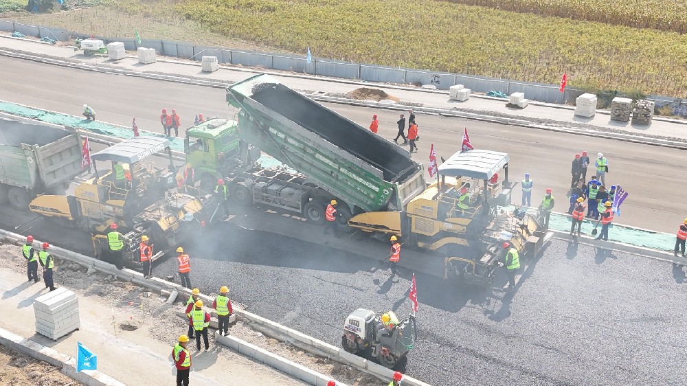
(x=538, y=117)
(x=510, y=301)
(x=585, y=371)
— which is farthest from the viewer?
(x=538, y=117)

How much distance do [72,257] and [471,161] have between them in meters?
12.2

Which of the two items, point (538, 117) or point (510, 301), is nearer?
point (510, 301)

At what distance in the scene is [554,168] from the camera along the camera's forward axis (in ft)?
88.4

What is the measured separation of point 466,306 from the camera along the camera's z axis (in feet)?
57.1

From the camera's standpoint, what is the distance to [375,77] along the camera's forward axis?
131 ft

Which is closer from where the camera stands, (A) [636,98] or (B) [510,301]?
(B) [510,301]

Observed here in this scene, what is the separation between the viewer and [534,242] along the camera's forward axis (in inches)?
758

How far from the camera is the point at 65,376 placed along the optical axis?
1516cm

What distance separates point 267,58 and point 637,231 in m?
27.1

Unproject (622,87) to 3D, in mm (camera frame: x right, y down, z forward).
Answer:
(15604, -5907, 37500)

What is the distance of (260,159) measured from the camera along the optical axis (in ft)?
90.9

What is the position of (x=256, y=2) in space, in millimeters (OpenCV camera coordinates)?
(-7995, -17539, 61594)

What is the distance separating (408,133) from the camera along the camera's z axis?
94.0ft

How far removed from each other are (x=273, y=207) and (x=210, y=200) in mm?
2211

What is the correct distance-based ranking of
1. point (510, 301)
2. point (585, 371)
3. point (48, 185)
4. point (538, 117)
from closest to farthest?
point (585, 371), point (510, 301), point (48, 185), point (538, 117)

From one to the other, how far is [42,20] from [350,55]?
28325 mm

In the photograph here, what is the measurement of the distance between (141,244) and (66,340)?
10.9 feet

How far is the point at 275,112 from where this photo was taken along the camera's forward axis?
21.5 meters

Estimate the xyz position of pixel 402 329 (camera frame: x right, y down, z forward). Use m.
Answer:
(1.31, 3.00, 14.75)

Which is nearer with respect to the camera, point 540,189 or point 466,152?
point 466,152

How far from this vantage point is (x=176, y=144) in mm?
29688

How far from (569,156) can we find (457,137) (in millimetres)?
5069
